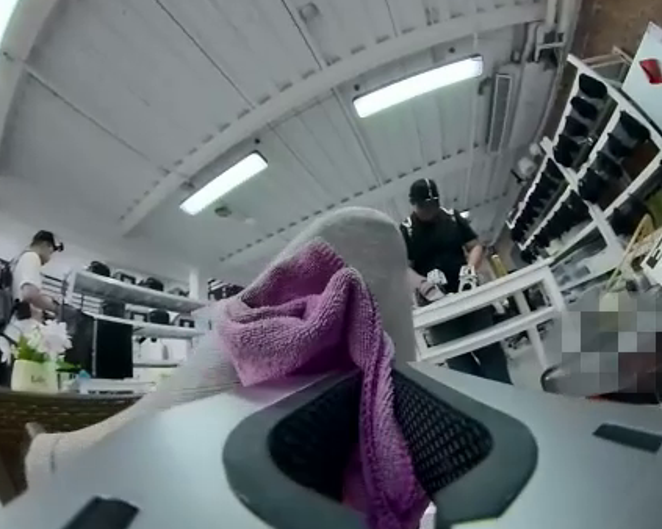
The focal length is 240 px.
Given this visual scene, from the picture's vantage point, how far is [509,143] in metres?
2.44

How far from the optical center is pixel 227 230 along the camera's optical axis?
3.75m

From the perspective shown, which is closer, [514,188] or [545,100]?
[545,100]

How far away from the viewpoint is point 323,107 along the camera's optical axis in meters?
2.11

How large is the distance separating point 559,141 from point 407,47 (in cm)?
163.6

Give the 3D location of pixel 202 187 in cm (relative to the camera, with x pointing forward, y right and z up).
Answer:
(234.7, -138.2, 79.2)

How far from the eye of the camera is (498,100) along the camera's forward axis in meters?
1.89

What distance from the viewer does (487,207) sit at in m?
4.49

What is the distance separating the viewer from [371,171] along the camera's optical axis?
3.14m

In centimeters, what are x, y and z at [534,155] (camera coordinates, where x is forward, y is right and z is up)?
(199.4, 237.4, 127.5)

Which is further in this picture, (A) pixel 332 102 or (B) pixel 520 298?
(A) pixel 332 102

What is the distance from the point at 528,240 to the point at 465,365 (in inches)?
102.16

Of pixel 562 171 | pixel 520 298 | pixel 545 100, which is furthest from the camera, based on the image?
pixel 545 100

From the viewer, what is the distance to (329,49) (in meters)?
1.57

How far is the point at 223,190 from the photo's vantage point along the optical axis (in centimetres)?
241.4

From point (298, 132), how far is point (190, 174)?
1.25m

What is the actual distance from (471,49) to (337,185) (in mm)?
2374
